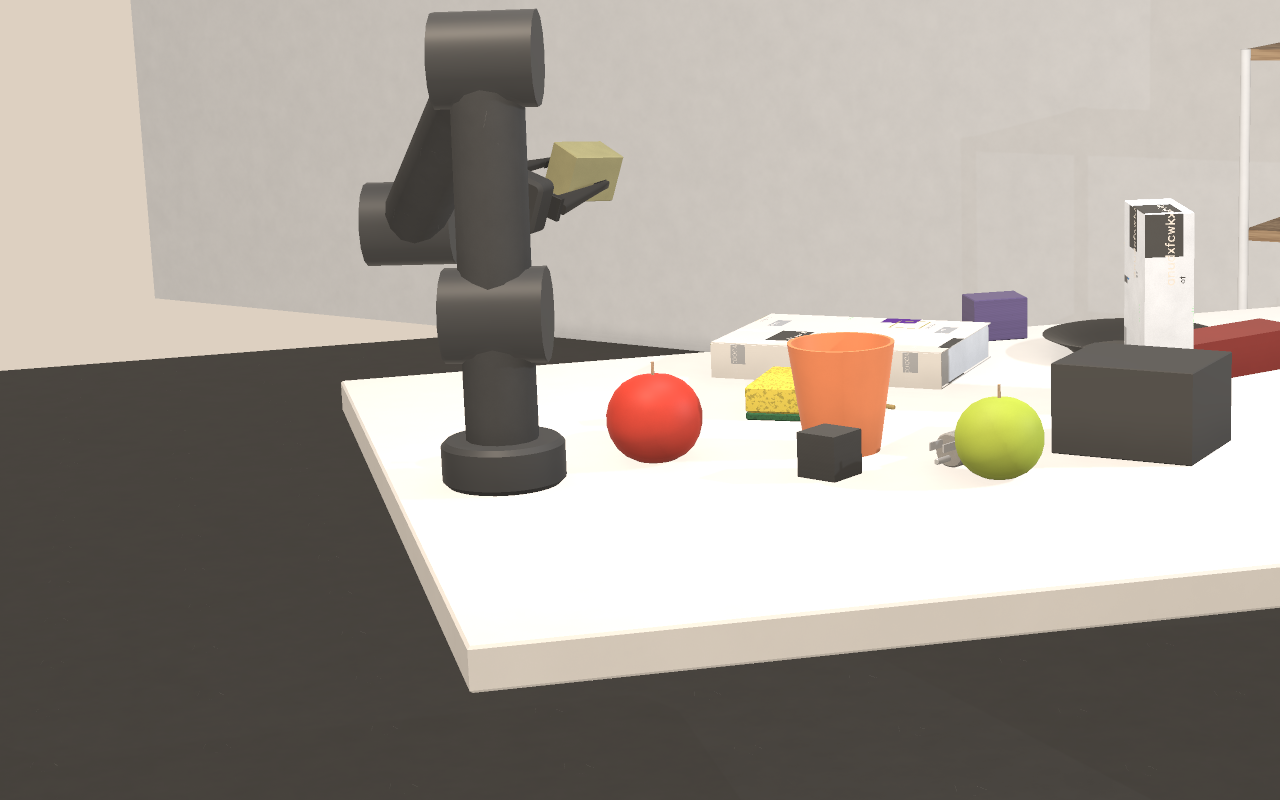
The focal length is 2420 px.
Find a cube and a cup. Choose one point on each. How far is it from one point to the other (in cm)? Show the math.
Cube: pixel (829, 452), depth ≈ 182.5 cm
Cup: pixel (843, 381), depth ≈ 187.9 cm
Difference in the image plane ≈ 5.6 cm
Depth difference = 187.9 - 182.5 = 5.4 cm
Distance = √(difference in the image plane² + depth difference²) = √(5.6² + 5.4²) = 7.8 cm
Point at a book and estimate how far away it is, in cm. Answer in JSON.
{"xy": [914, 350], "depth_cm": 214.8}
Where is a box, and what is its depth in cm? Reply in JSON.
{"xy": [1158, 273], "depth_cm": 197.5}
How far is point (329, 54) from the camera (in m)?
6.883
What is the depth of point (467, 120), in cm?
179.8
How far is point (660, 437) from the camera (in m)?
1.876
